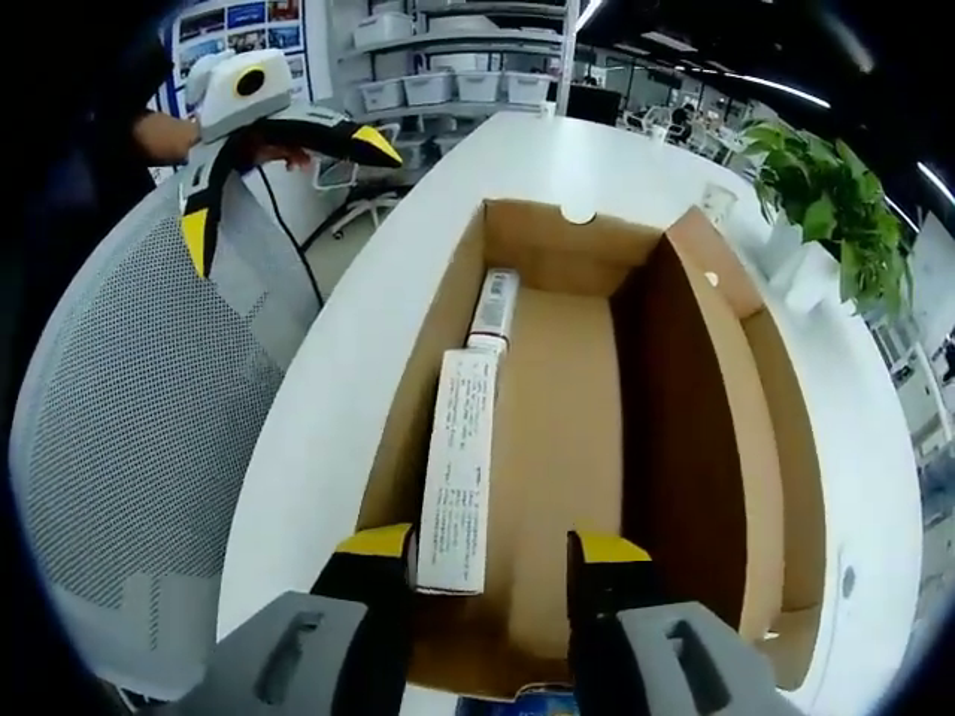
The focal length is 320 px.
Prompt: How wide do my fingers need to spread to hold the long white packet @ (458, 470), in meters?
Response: Best guess: 0.026 m.

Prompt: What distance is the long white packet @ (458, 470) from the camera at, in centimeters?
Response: It's about 13.1 cm away.

